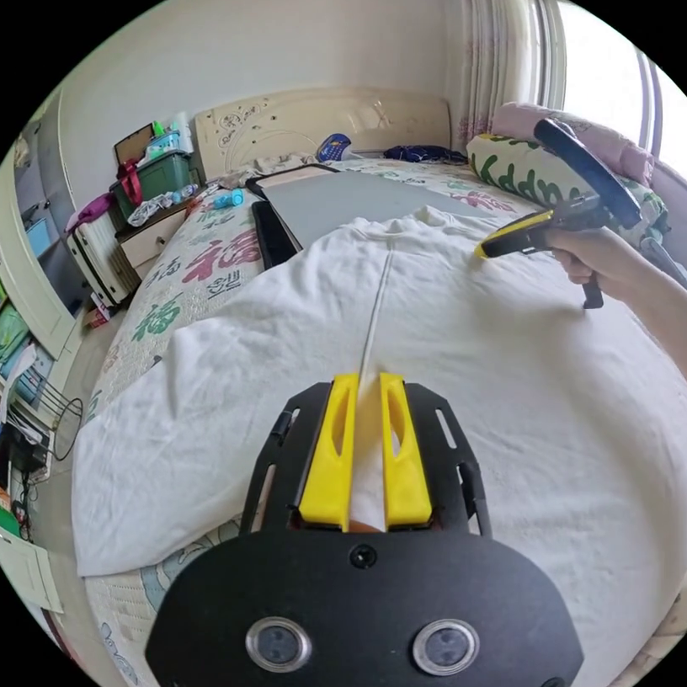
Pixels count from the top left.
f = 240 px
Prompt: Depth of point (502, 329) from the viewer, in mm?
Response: Roughly 376 millimetres.

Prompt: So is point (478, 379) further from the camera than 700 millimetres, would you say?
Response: no

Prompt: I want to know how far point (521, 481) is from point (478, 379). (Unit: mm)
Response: ~162 millimetres

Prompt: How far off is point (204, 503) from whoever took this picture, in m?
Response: Close to 0.248 metres.

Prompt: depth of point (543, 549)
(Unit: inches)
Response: Its depth is about 5.8 inches.

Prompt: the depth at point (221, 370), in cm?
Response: It's about 40.4 centimetres away.

